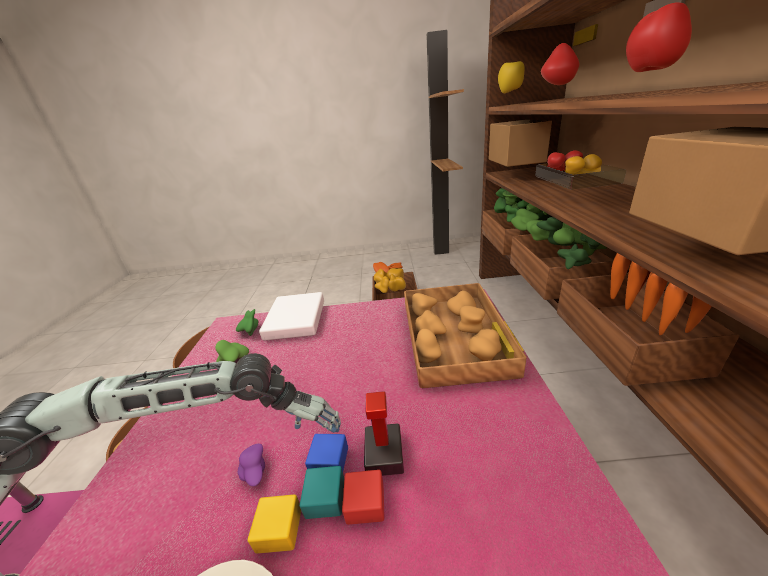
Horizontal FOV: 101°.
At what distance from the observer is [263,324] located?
140.9 cm

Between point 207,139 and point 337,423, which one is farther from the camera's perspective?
point 207,139

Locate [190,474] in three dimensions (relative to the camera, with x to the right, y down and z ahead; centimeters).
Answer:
(-53.6, 51.7, 88.5)

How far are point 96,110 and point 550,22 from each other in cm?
451.7

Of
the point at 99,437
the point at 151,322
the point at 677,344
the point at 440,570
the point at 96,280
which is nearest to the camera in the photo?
the point at 440,570

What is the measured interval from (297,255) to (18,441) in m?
3.95

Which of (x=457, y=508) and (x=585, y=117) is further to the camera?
(x=585, y=117)

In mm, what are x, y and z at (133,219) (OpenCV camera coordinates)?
(-3219, -880, 4106)

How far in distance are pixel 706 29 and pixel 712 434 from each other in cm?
172.7

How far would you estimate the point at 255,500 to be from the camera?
804 mm

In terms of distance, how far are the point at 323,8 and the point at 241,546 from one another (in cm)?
416.9

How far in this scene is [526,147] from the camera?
2171mm

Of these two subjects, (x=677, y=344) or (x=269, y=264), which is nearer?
(x=677, y=344)

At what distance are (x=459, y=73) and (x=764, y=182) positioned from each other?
3.43 m

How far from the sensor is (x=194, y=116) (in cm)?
358.1

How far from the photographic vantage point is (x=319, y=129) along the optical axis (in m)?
3.68

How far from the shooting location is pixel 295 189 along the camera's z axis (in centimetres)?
399.4

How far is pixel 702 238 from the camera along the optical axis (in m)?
0.91

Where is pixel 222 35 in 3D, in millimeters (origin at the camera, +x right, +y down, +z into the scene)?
(-1642, -2568, 3248)

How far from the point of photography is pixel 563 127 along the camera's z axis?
2595 millimetres

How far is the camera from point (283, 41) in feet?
10.79

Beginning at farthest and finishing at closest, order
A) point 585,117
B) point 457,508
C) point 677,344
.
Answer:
point 585,117, point 677,344, point 457,508

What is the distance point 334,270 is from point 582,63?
2916mm
